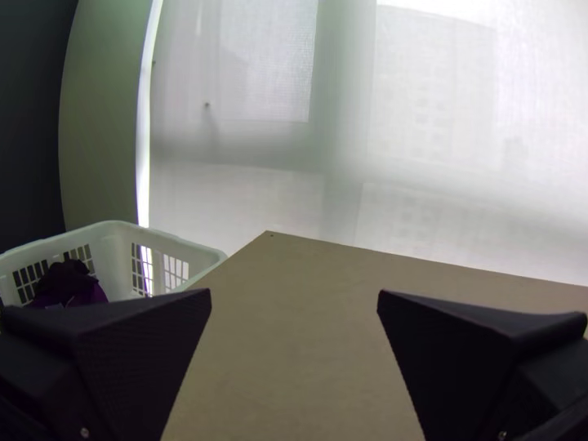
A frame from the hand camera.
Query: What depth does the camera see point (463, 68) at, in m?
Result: 0.451 metres
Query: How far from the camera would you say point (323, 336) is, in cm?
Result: 29.6 centimetres
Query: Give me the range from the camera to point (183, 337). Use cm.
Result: 8.0 centimetres
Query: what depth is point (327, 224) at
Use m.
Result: 0.624 metres
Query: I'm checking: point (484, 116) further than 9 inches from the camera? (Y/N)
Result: Y
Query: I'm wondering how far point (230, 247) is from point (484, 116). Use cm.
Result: 67.8 centimetres
